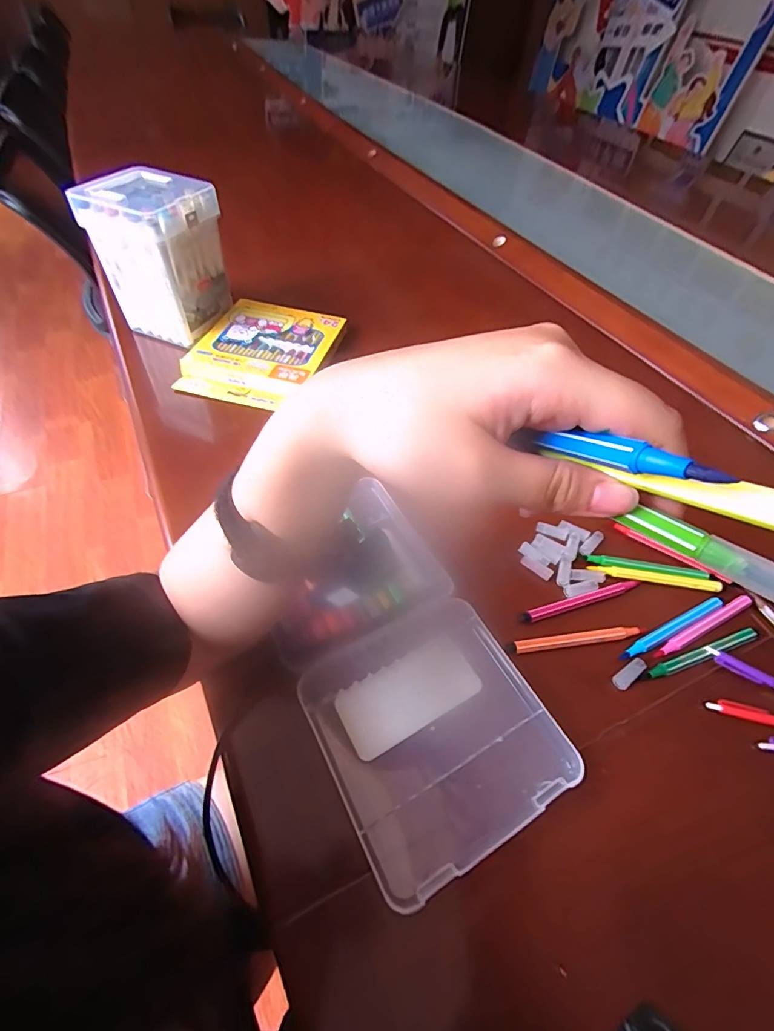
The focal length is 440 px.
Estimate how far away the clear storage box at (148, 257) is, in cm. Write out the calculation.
Opposite edges: (107, 174), (192, 345)
Actual size across the view ≈ 24.9 cm
Size in the image = √((192 - 107)² + (345 - 174)²) = 191 px
Depth = focal length · actual size / size in the image = 440 · 24.9 / 191 = 57.4 cm
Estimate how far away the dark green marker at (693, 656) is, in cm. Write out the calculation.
Opposite edges: (642, 678), (757, 632)
Actual size across the view ≈ 10.5 cm
Size in the image = √((757 - 642)² + (678 - 632)²) = 124 px
Depth = focal length · actual size / size in the image = 440 · 10.5 / 124 = 37.3 cm
